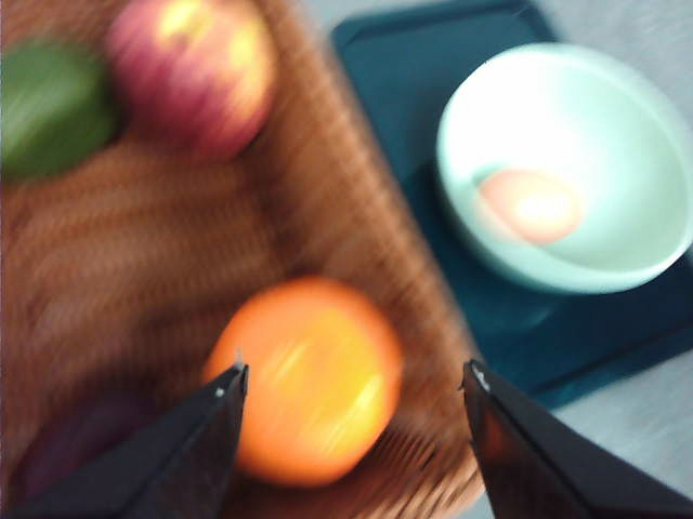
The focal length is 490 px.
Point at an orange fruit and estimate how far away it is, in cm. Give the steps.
Pixel: (314, 378)
Endpoints: (272, 288), (346, 474)
Size in pixels = sqrt((346 - 272)**2 + (474 - 288)**2) = 200 px
Physical size ~ 7.8 cm
Depth = focal length * physical size / size in pixels = 490 * 7.8 / 200 = 19.1 cm
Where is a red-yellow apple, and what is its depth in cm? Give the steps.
Pixel: (195, 70)
Endpoints: (114, 78), (275, 78)
Size in pixels = 275 - 114 = 161 px
Physical size ~ 7.2 cm
Depth = focal length * physical size / size in pixels = 490 * 7.2 / 161 = 21.9 cm
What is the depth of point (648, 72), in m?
0.36
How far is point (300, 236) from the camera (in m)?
0.26
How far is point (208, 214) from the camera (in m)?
0.26
